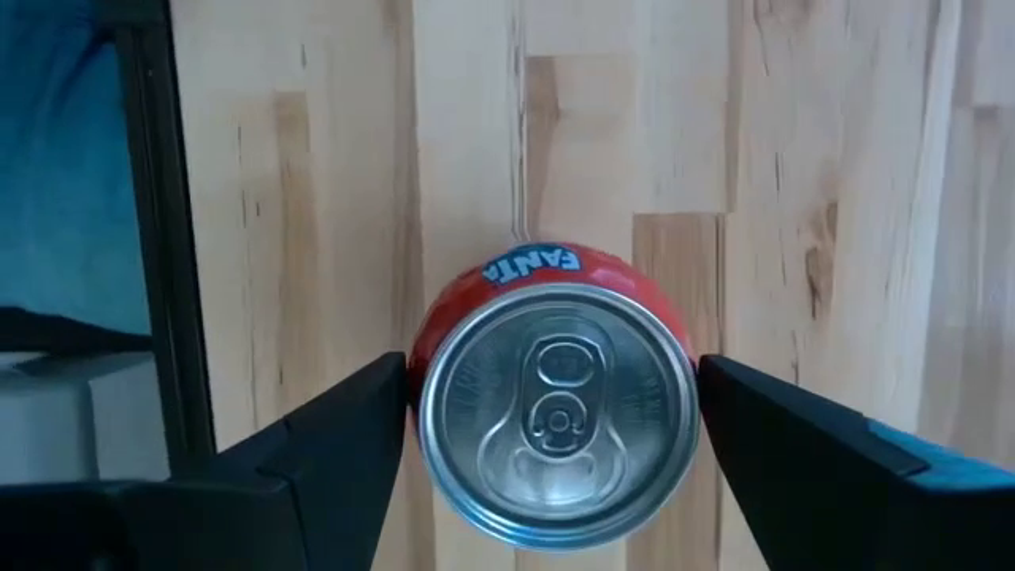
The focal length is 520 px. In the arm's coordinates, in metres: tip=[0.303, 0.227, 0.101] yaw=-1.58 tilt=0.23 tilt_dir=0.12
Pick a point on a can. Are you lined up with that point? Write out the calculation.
Can: at (555, 395)
Where the gripper would land: (567, 374)
Gap right in the image: about -0.002 m
Gap up in the image: about -0.002 m
Image right, in the arm's axes = (cos(yaw), sin(yaw)) = (cos(-1.58), sin(-1.58)) = (-0.009, -1.000)
Image up, in the arm's axes = (-sin(yaw), cos(yaw)) = (1.000, -0.009)
Move = gap right * image right + gap up * image up = -0.002 * (-0.009, -1.000) + (-0.002) * (1.000, -0.009) = (-0.002, 0.002) m
New position = tip + move = (0.303, 0.227) + (-0.002, 0.002) = (0.301, 0.229) m
Distance to move = sqrt((-0.002)^2 + 0.002^2) = 0.003 m
Lined up (within 0.02 m)? 0.003 < 0.02, so yes
